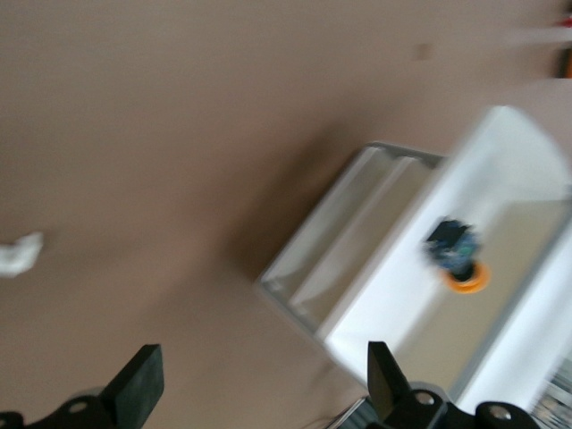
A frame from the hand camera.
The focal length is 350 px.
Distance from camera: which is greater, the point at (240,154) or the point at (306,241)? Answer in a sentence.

When the point at (240,154) and the point at (306,241) are compared by camera distance, the farther is the point at (306,241).

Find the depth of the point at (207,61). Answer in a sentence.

From where the picture was taken, the point at (207,61) is about 0.348 m away.

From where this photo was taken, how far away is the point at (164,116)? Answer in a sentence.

The distance between the lens and the point at (164,116) is 0.339 m.

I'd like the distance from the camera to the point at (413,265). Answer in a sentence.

The camera's distance to the point at (413,265) comes out to 0.397 m.

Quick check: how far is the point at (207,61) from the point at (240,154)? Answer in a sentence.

The point at (240,154) lies at a distance from the point at (207,61) of about 0.105 m.

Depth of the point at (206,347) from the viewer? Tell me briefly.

The depth of the point at (206,347) is 0.473 m.

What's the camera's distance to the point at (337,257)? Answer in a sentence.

Along the camera's viewing axis, the point at (337,257) is 0.452 m out.

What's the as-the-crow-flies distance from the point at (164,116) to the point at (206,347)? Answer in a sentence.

As the crow flies, the point at (164,116) to the point at (206,347) is 0.307 m.

